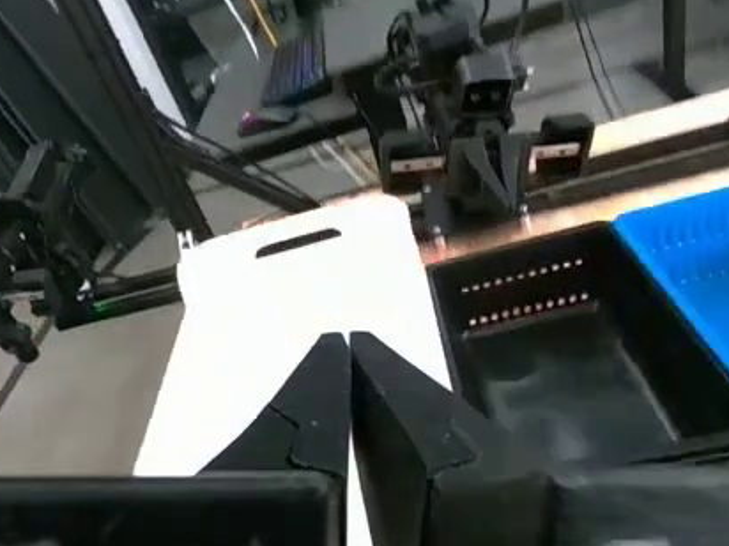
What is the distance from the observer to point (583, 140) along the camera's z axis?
0.560 metres

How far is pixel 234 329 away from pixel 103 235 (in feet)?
9.703

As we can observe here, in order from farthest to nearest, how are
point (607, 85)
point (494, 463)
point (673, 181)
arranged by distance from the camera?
point (607, 85)
point (673, 181)
point (494, 463)

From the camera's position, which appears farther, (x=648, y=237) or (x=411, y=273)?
(x=648, y=237)

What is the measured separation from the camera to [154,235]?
3048 mm

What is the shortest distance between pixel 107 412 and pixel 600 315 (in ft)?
6.574

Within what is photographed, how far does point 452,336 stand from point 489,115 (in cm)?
25.4

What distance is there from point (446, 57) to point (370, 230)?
0.977ft

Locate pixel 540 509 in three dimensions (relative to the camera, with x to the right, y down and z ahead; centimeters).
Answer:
(1.2, 1.6, 4.1)

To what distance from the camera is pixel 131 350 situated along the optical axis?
2.244 metres

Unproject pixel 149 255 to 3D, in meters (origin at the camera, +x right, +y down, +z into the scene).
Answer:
(-1.120, -0.092, 2.880)

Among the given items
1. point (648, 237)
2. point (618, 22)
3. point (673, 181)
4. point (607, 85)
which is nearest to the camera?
point (648, 237)

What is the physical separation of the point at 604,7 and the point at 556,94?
1264mm

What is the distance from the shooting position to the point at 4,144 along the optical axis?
2.464 m

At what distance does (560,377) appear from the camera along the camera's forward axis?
348 mm

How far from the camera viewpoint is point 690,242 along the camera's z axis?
1.168 ft

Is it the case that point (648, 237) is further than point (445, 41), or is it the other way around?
point (445, 41)

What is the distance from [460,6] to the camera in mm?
563

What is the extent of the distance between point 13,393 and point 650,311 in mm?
2539

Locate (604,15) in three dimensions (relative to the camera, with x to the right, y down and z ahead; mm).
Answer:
(1516, -1655, 3816)

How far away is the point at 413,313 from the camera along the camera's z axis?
0.275 m

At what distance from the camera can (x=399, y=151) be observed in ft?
1.736

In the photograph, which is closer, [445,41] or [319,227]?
[319,227]
